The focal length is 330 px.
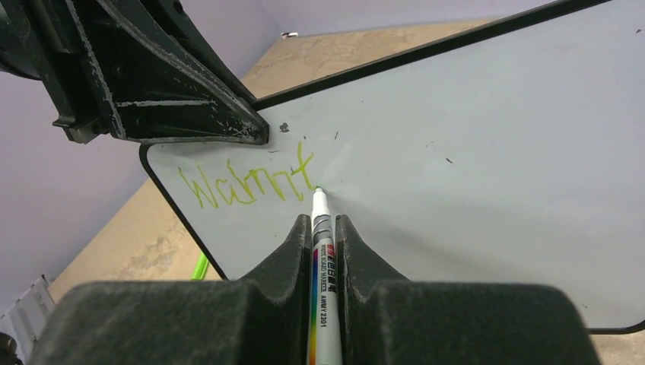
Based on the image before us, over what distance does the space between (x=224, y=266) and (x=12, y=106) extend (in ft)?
1.643

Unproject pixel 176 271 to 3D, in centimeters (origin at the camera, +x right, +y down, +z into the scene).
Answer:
(-21.1, 11.6, 45.4)

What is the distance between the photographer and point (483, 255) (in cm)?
20.3

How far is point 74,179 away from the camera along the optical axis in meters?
0.583

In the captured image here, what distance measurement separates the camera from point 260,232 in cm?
24.1

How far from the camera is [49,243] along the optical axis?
0.576m

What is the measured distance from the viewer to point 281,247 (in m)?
0.113

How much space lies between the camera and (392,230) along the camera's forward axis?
0.687 ft

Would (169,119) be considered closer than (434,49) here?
No

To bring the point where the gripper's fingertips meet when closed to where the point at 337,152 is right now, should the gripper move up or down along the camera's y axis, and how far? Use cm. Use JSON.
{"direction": "up", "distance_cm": 4.6}

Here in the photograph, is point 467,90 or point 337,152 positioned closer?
point 467,90

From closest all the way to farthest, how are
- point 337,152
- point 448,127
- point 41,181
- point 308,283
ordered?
point 308,283 → point 448,127 → point 337,152 → point 41,181

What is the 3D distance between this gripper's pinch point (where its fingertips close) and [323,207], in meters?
0.029

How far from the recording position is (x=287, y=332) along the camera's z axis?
2.51 inches

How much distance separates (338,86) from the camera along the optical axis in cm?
16.7

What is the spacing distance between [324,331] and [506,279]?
170 mm

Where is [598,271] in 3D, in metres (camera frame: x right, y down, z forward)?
(0.157, 0.049, 0.191)

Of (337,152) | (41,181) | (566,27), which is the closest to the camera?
(566,27)

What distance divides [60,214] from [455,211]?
2.206 feet

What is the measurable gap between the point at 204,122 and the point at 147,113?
0.110 feet

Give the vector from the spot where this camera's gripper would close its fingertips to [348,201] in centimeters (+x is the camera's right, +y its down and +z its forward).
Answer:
(1.4, -1.7, 5.8)

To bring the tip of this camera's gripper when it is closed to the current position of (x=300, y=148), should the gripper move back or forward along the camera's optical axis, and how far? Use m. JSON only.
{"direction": "forward", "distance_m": 0.045}

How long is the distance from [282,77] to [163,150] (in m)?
0.503

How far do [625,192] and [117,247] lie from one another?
2.097 ft

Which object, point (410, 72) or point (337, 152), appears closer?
point (410, 72)

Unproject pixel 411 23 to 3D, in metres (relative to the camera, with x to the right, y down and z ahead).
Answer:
(0.156, -0.307, 0.617)

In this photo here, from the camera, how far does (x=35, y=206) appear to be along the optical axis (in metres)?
0.550
